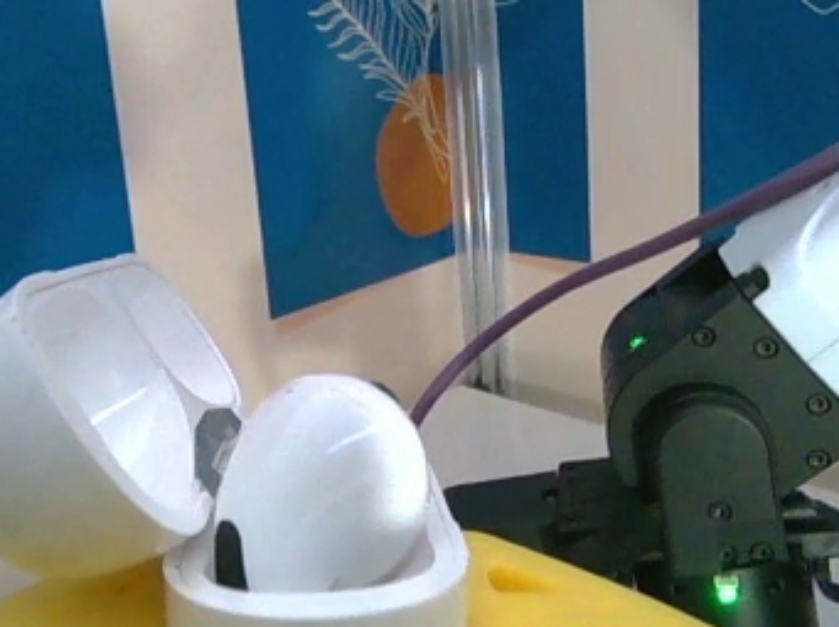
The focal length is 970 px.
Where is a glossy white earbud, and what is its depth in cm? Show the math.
Location: (321, 502)
Edge pixels: (220, 484), (429, 484)
Apparent span = 429 - 220 = 209 px
Physical span ≈ 1.5 cm
Distance from the camera = focal length · physical span / apparent span = 970 · 1.5 / 209 = 7.0 cm
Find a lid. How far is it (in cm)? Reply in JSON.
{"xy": [70, 404], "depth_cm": 6.4}
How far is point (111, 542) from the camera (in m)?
0.065
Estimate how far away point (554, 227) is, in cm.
96.0
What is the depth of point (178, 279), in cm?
78.8
